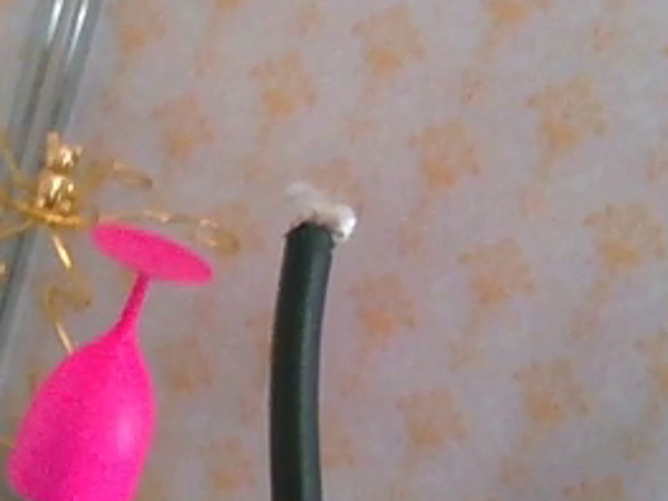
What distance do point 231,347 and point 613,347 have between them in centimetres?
30.7

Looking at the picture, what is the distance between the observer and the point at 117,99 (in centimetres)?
84.6

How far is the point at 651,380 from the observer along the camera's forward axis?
2.257ft

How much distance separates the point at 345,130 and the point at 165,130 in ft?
0.521

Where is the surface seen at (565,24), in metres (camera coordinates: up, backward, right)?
(0.152, -0.698, 0.157)

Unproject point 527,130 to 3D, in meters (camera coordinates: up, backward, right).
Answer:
(0.083, -0.713, 0.136)

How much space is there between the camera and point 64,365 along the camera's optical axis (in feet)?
1.963

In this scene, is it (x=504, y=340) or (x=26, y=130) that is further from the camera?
(x=26, y=130)

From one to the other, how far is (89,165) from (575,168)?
0.405m

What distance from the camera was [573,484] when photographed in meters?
0.712

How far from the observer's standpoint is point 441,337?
74.7 centimetres

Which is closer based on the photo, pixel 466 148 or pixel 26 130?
pixel 466 148

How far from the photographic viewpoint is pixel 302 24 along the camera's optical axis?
0.777m

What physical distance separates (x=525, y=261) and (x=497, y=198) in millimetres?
50

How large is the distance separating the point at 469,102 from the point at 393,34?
77 mm

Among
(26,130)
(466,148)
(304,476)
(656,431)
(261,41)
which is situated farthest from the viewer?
(26,130)

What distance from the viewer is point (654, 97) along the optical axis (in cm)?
67.7

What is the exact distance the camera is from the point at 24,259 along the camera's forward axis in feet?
2.920

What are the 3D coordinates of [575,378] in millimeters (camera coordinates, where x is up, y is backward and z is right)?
(-92, -708, 173)

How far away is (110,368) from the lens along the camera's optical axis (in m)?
0.589

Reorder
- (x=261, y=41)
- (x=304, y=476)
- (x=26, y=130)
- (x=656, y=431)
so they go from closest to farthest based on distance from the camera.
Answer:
(x=304, y=476)
(x=656, y=431)
(x=261, y=41)
(x=26, y=130)

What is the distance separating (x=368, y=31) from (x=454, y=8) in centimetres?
6.6
